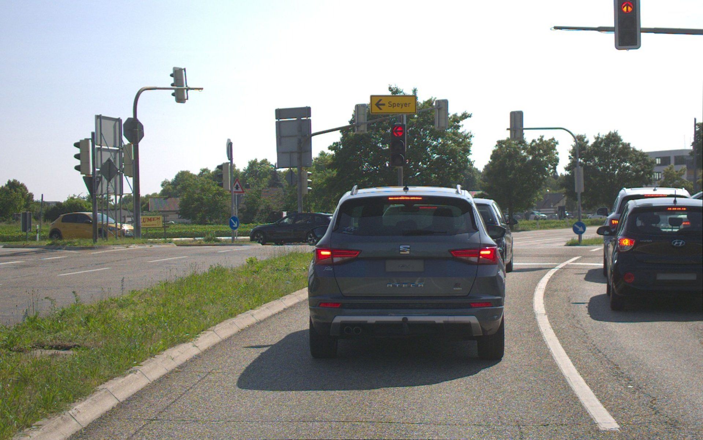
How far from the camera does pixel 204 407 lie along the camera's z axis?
9028 mm

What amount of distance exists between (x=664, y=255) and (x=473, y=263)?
19.5 ft

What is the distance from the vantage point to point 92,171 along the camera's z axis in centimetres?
4020

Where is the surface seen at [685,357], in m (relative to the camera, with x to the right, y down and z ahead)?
(3.22, 1.35, 12.00)

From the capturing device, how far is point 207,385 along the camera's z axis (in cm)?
1009

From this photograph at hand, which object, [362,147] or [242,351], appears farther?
[362,147]

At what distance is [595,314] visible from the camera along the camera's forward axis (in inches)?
634

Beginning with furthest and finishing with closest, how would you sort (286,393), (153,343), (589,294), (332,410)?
(589,294) > (153,343) > (286,393) > (332,410)

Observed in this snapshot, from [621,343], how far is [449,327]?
3000 millimetres

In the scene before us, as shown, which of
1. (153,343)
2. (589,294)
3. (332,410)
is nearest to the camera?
(332,410)

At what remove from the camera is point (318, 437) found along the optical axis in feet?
26.0

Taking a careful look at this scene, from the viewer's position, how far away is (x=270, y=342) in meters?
13.0

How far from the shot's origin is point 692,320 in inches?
607

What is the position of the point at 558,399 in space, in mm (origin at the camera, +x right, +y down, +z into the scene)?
(1581, 1381, 9473)

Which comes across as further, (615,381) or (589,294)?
(589,294)

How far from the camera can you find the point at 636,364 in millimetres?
11412

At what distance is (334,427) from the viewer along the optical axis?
8.29 m

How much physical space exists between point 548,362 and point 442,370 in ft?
3.55

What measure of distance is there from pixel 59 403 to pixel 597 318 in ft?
29.2

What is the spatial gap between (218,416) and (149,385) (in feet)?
4.55

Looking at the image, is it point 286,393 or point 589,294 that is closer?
point 286,393

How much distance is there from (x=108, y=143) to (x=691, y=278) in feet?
94.6

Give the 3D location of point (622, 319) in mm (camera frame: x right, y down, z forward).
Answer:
(3406, 1280, 15645)
